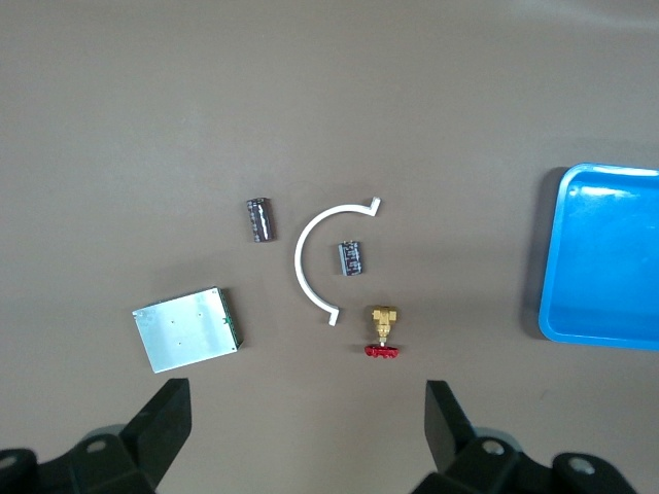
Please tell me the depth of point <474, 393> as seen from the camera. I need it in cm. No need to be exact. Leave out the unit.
63
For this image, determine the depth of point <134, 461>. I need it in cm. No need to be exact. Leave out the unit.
11
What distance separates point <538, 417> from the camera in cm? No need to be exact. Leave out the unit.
64
